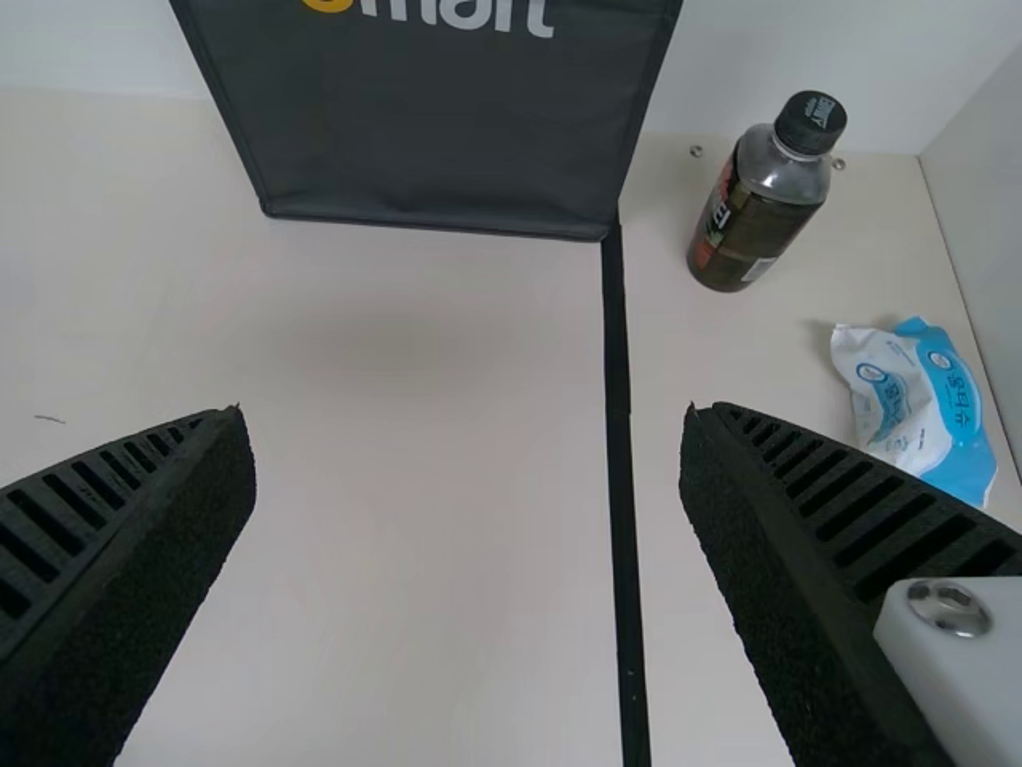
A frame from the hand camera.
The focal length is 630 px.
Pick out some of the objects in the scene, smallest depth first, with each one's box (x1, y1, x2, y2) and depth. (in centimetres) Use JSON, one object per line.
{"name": "dark plastic bottle", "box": [688, 91, 846, 292], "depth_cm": 41.4}
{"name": "blue white plastic packet", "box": [830, 318, 996, 508], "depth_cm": 42.5}

